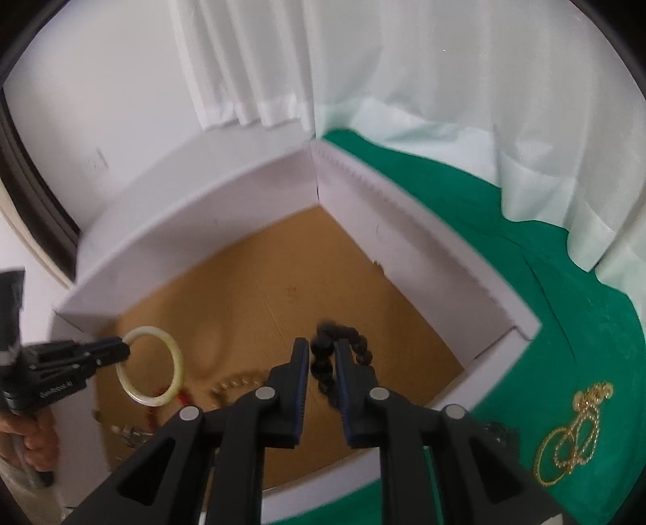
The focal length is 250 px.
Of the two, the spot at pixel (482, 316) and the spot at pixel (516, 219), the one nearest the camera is the spot at pixel (482, 316).
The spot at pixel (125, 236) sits forty-four centimetres from the camera.
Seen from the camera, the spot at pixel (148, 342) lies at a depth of twenty-six centimetres.
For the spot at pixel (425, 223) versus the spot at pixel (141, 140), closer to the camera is the spot at pixel (425, 223).
